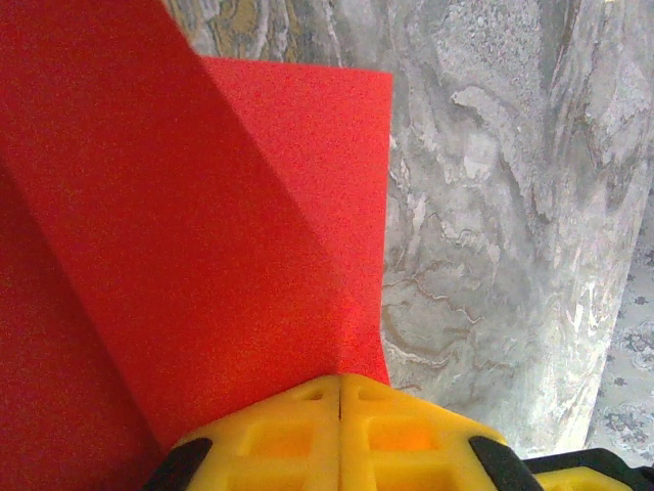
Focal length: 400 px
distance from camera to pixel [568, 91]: 18 centimeters
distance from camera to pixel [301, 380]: 8 centimeters
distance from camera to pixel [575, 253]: 25 centimeters
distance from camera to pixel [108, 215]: 5 centimeters
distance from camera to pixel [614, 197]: 31 centimeters
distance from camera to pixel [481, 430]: 6 centimeters
